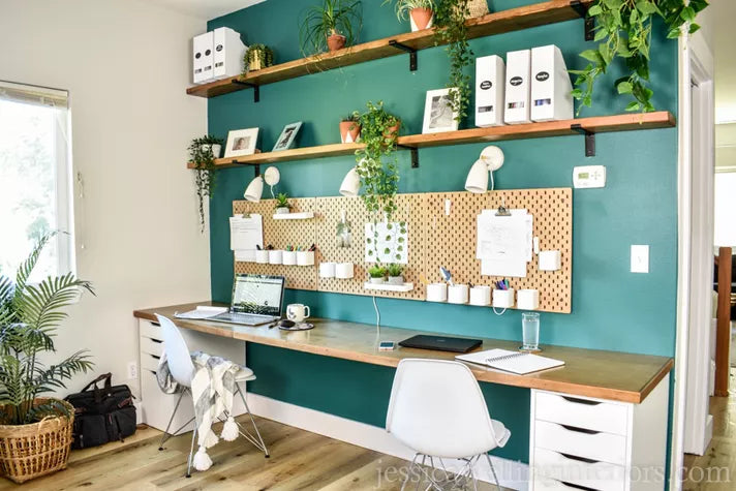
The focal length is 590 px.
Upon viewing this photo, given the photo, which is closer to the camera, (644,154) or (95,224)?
(644,154)

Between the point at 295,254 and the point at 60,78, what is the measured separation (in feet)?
5.45

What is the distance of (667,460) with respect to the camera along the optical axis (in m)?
2.43

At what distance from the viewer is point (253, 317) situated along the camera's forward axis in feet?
11.1

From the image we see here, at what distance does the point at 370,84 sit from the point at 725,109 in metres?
6.62

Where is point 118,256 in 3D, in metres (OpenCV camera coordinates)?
(-1.54, 0.07, 3.66)

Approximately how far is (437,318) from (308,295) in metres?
0.91

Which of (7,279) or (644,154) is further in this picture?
(7,279)

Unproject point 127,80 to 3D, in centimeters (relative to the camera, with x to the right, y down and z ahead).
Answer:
(-149, -103, 369)

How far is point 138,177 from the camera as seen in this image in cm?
376

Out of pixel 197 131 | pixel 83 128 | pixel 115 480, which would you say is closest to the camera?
pixel 115 480

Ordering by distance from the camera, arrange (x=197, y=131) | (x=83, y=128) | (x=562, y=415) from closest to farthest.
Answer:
(x=562, y=415), (x=83, y=128), (x=197, y=131)

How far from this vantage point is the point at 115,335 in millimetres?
3643

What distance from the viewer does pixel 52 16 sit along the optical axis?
3322 mm

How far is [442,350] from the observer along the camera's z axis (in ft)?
8.30

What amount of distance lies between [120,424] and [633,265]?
2851 mm

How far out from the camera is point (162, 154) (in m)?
3.89

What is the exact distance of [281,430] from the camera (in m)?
3.61

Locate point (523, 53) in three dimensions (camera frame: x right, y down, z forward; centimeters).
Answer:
(65, -80, 248)

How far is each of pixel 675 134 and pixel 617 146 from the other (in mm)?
220

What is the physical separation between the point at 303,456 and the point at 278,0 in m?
2.72

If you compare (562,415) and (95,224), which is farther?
(95,224)

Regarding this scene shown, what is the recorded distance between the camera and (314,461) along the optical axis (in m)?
3.12
